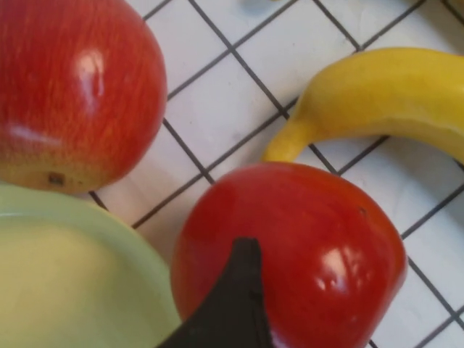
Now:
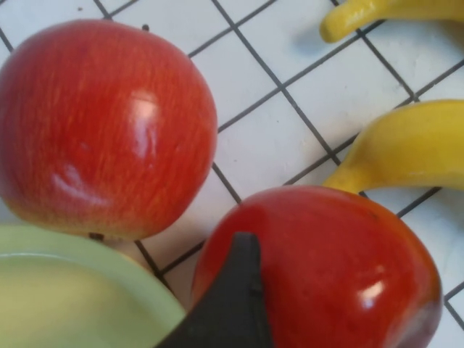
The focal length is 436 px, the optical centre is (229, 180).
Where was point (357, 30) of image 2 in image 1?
out of view
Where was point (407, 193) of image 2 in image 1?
[356, 144]
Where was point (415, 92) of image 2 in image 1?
[360, 45]
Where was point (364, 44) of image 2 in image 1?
[310, 0]
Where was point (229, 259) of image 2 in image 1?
on the gripper
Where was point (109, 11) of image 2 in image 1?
out of view
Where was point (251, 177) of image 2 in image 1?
[206, 138]
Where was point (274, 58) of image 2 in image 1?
[223, 20]
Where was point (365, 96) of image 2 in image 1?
[312, 52]
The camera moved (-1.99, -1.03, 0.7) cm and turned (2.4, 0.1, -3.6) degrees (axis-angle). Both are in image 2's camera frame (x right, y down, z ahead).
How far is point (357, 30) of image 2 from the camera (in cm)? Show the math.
Match in image 1: out of view, so can't triangulate
Depth ≈ 20.9 cm
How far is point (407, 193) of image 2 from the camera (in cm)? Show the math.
Match in image 1: (356, 144)
Lens distortion: small
With the camera's turn undone = (356, 144) rotated by (-2.4, -0.1, 3.6) degrees = (356, 170)
Parallax in x = 356 - 407 = -51 px
Pixels from centre = 356 - 229 = 127 px
Depth = (focal length × move right - pixels from centre × move ahead) / parallax = (436 × (-1.99) - 127 × 0.7) / (-51) = (-867.64 - 88.9) / (-51) = -956.54 / (-51) = 18.8 cm
